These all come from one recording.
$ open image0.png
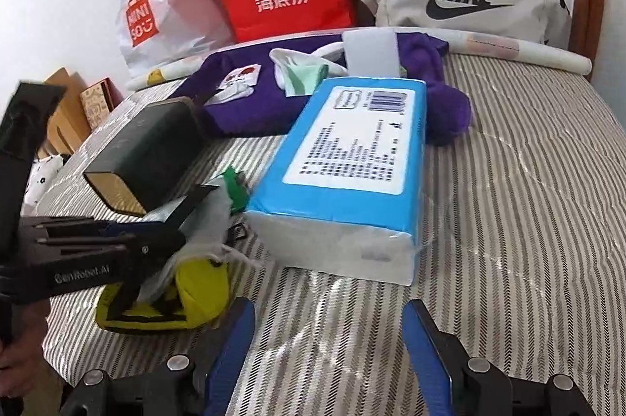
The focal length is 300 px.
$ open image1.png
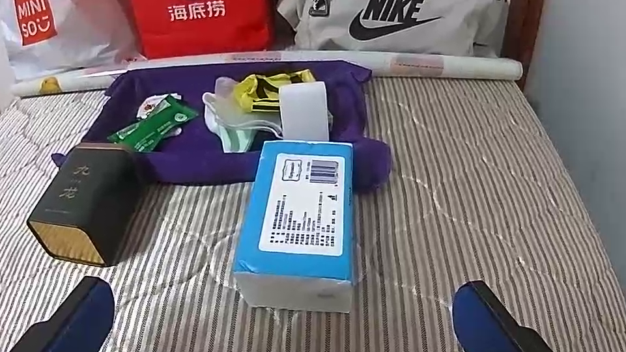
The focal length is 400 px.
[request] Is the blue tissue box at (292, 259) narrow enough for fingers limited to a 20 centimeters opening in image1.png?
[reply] yes
